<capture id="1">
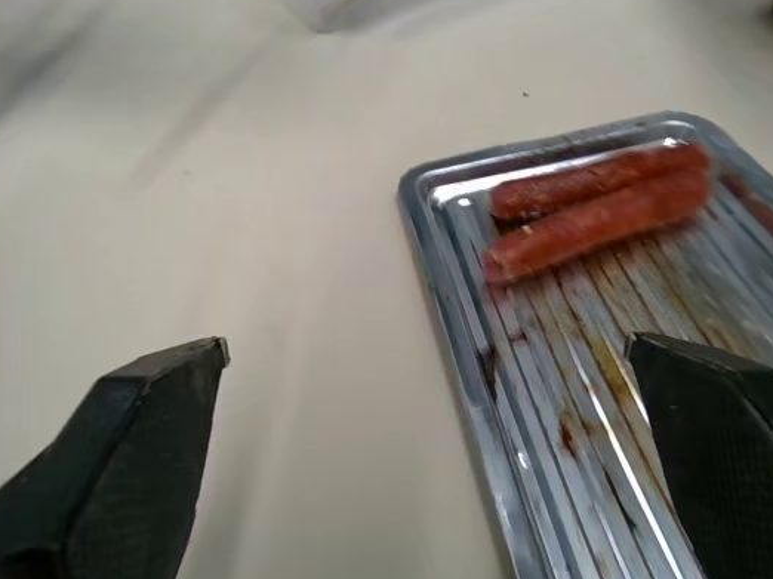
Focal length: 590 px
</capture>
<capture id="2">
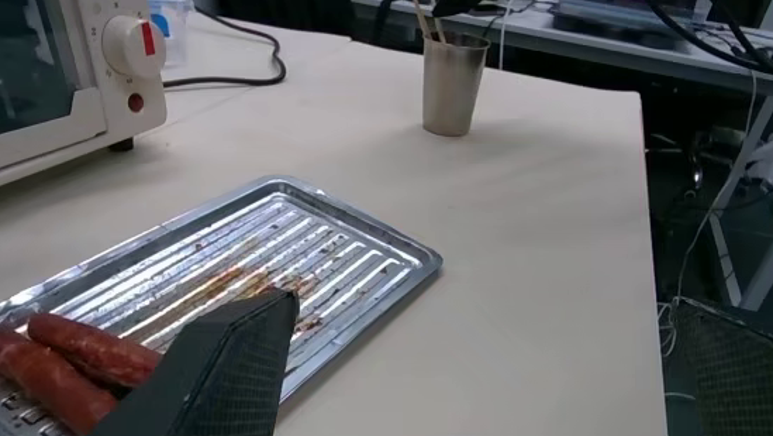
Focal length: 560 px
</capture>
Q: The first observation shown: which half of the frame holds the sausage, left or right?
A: Right.
